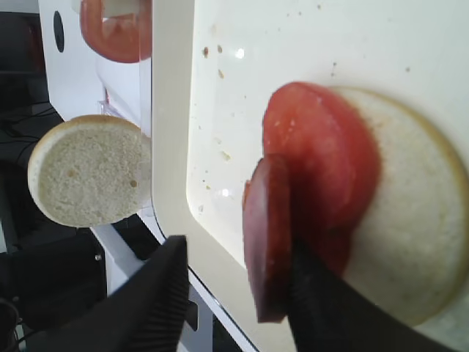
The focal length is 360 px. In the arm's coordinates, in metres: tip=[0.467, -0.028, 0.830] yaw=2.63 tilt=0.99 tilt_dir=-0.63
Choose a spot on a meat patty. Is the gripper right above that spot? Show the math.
Meat patty: pixel (267, 235)
Spot straight below the gripper: (305, 239)
Gap right in the image ≈ 0.014 m, ignoring height (the point only appears left of the landing spot because of the viewpoint)
Gap up in the image ≈ 0.016 m
Image right, in the arm's axes = (cos(yaw), sin(yaw)) = (cos(2.63), sin(2.63)) = (-0.872, 0.490)
Image up, in the arm's axes = (-sin(yaw), cos(yaw)) = (-0.490, -0.872)
Move = gap right × image right + gap up × image up = 0.014 × (-0.872, 0.490) + 0.016 × (-0.490, -0.872) = (-0.020, -0.007) m
New position = tip + move = (0.467, -0.028) + (-0.020, -0.007) = (0.447, -0.035) m
Length of the move = √((-0.020)² + (-0.007)²) = 0.021 m
Lined up (within 0.02 m)? 0.021 ≥ 0.02, so no
